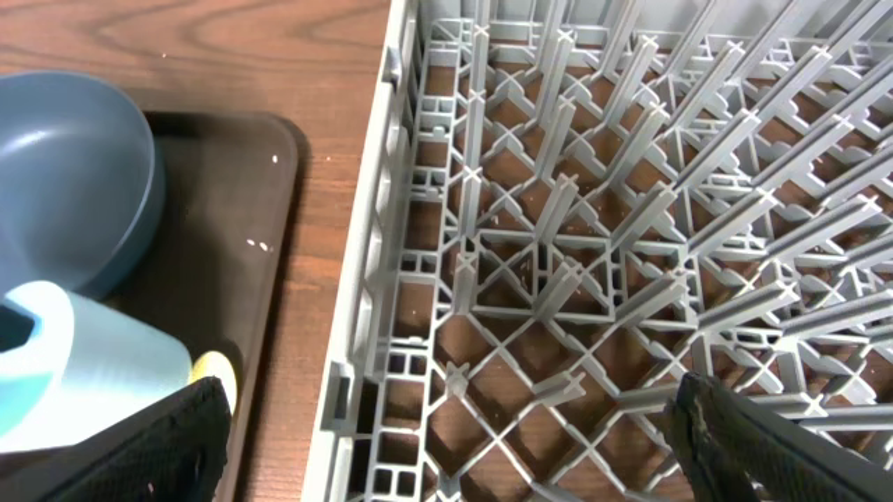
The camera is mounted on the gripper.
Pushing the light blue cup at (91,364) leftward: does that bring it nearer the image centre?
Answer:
no
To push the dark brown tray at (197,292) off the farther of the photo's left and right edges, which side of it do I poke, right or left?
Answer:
left
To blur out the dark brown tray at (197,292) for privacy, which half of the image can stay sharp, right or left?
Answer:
right
